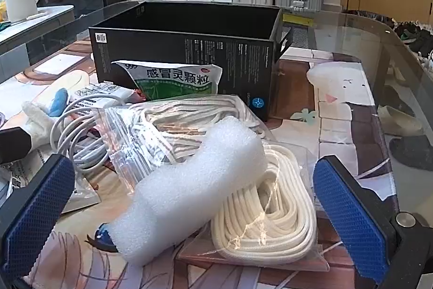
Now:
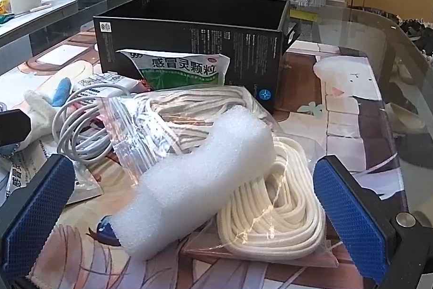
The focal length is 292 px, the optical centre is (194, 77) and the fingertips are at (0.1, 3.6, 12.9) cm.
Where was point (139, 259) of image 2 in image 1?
[135, 265]
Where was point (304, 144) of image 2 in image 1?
[296, 151]
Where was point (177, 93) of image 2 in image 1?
[171, 103]
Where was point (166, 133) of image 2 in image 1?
[160, 142]
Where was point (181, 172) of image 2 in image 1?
[175, 181]
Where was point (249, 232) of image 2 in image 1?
[241, 238]
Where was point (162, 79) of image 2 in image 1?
[156, 89]
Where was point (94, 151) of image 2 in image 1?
[91, 160]
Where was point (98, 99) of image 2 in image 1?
[95, 109]
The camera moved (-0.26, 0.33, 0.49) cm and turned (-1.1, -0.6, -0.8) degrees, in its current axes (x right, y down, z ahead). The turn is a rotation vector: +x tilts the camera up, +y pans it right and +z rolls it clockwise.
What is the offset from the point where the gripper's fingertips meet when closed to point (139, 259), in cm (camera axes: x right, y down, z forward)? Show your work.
In image 1: (135, 265)
Lens distortion: too large to triangulate
Depth by eye ≈ 12.1 cm
Right of the camera ≈ -2.7 cm
Down from the camera ≈ 8.9 cm
From the fingertips = (right, down, depth) - fingertips = (-2.7, 8.9, 12.1) - (0.1, 3.6, 12.9) = (-2.8, 5.3, -0.8) cm
Would closing now pinch that exact spot? no
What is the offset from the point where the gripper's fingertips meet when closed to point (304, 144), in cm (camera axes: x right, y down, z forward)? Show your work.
In image 1: (296, 151)
Lens distortion: too large to triangulate
Depth by eye ≈ 19.1 cm
Right of the camera ≈ 7.7 cm
Down from the camera ≈ 4.7 cm
From the fingertips = (right, down, depth) - fingertips = (7.7, 4.7, 19.1) - (0.1, 3.6, 12.9) = (7.6, 1.1, 6.2) cm
Would closing now pinch that exact spot? no
